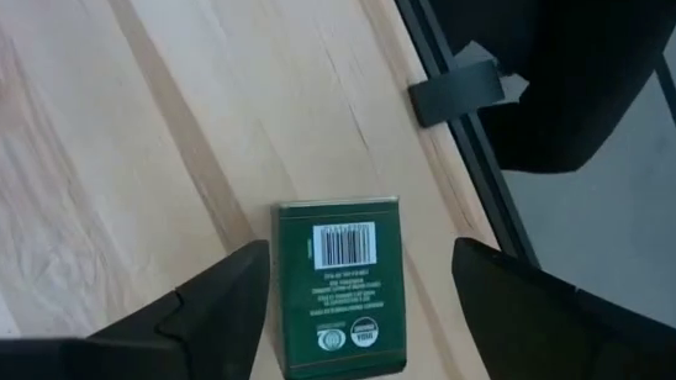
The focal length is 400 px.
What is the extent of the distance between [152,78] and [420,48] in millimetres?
145

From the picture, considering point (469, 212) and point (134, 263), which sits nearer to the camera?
point (134, 263)

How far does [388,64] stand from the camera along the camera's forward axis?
222mm

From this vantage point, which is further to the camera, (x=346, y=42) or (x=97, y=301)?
(x=346, y=42)

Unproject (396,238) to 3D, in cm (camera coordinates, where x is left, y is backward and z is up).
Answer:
(-2.7, -18.5, -2.2)

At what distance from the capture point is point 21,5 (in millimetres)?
169

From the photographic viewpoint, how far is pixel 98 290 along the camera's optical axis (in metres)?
0.17

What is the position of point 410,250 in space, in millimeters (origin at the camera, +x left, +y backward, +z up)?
(-40, -222, -34)

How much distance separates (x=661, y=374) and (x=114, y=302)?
19.1 centimetres

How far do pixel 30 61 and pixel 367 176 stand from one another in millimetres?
164

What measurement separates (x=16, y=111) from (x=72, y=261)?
69mm

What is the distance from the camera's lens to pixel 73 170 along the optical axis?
0.568ft

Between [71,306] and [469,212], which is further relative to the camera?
[469,212]

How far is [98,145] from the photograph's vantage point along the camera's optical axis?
0.18 m

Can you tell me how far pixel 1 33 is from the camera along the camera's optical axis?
167 mm

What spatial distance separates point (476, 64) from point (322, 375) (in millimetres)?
184

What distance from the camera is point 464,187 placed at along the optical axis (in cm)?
23.4

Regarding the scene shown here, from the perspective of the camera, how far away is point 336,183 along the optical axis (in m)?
0.21

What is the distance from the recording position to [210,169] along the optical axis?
0.627 ft

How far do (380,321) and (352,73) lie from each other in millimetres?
128

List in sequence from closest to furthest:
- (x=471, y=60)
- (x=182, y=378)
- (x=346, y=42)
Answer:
(x=182, y=378), (x=346, y=42), (x=471, y=60)

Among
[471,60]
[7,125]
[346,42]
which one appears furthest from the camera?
[471,60]

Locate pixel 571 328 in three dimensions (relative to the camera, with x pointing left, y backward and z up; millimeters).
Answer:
(-37, -64, -22)
